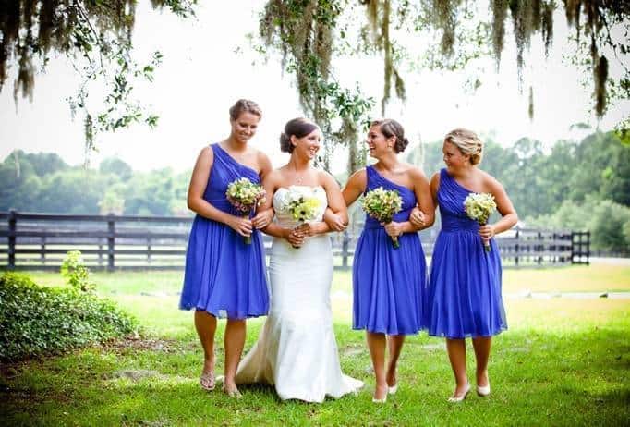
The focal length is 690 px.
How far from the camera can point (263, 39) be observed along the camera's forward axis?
862 cm

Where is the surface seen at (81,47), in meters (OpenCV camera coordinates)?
(-2.70, -1.92, 8.02)

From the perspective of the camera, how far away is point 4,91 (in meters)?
8.02

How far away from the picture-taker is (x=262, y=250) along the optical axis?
18.9ft

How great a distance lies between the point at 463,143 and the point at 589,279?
573 inches

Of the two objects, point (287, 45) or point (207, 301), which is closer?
point (207, 301)

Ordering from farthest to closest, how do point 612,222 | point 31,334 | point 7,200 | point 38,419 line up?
point 7,200
point 612,222
point 31,334
point 38,419

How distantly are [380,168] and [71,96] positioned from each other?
4.11 meters

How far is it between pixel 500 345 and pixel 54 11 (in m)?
6.46

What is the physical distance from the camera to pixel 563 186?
49.7 m

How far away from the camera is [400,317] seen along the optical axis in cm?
543

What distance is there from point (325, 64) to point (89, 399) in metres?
4.76

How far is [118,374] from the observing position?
656 cm

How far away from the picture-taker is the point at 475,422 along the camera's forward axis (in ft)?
15.7

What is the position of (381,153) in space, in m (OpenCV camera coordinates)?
(0.53, -0.48, 5.53)

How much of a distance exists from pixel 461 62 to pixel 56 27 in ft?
20.3

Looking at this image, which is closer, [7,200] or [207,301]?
[207,301]

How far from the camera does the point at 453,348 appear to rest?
17.8ft

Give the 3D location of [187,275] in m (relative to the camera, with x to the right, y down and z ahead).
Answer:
(-1.04, 0.51, 5.65)

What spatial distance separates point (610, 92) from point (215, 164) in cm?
651

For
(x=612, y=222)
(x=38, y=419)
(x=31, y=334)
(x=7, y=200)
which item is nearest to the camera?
(x=38, y=419)

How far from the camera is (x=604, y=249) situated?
114 ft

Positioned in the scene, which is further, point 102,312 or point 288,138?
point 102,312
